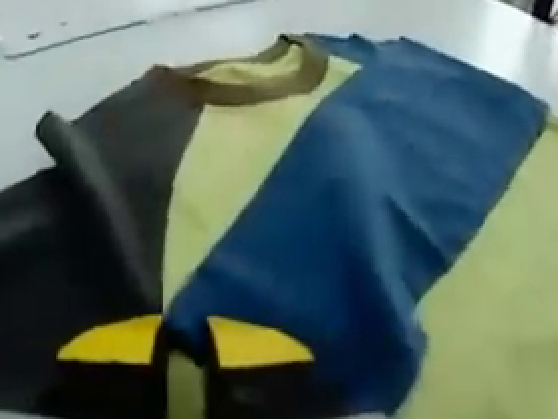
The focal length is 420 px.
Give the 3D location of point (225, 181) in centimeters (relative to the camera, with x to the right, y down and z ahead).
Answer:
(-2.4, -1.2, 18.3)

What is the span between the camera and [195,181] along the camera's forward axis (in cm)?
18.0

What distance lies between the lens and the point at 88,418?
0.063 metres

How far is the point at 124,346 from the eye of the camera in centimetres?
9.0

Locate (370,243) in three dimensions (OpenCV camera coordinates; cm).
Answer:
(3.4, 1.3, 15.5)

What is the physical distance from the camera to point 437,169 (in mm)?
212

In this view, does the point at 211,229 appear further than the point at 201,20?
No

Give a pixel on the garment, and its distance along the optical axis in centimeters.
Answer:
(322, 215), 17.3 centimeters

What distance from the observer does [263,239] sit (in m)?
0.160

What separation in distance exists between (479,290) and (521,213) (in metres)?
0.068

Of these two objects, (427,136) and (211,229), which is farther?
(427,136)

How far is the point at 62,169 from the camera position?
160 mm

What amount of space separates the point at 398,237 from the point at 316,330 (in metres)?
0.059

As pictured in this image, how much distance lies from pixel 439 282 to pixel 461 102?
0.529 feet

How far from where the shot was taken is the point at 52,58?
0.852 feet

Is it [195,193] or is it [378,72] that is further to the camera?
[378,72]

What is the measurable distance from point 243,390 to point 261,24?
331 mm

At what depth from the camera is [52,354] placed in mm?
112
